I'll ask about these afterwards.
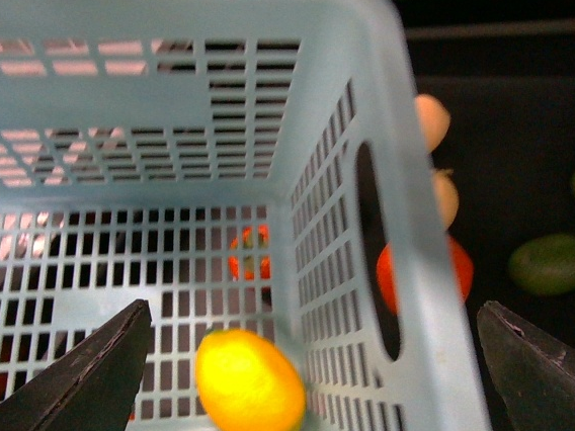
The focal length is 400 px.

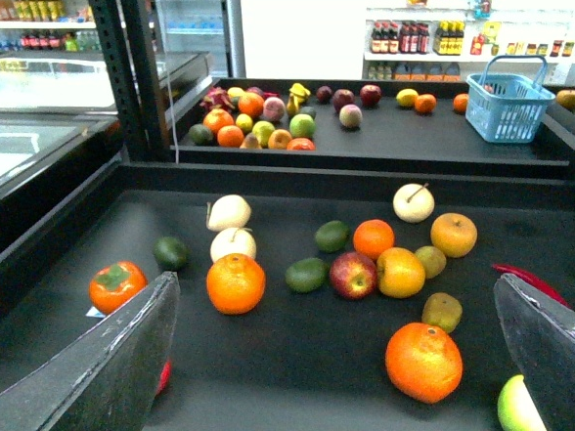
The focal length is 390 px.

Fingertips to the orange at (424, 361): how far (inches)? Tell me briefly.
17.0 in away.
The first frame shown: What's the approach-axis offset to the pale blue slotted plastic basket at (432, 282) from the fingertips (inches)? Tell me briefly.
Close to 1.8 in.
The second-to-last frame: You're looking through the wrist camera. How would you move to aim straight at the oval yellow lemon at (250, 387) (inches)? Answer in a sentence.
Shift it 1.1 in to the left and 6.1 in down.
